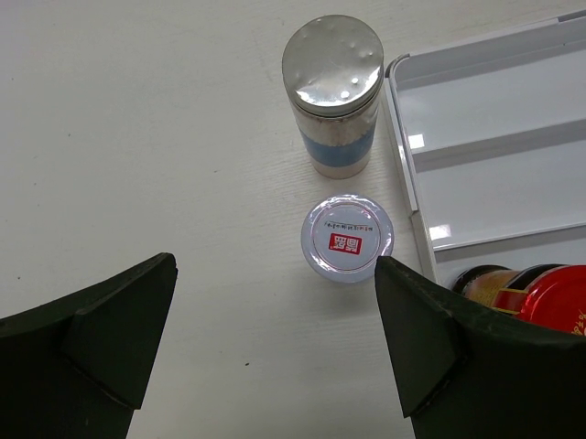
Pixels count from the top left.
How far is the silver-capped bottle at (332,57) laterally from where the fingertips are in inches? Leave out the unit. Use signs: + is right. 1.2
For the next grasp on the blue label at (330,155), shift left or shift right? right
Does the white divided tray at (487,112) appear on the left or right relative to the tool tip? right
In the direction the fingers point, how far is the blue label at (330,155) ahead of the jaws in inches? Leave out the unit. 5.2
What's the forward offset of the white divided tray at (487,112) from the fingertips along the tool axis in inches? Leave out the unit. 7.8
how much further forward from the jaw tips to the silver-capped bottle at (332,57)
Report lengths in inches. Leave out the unit. 4.5
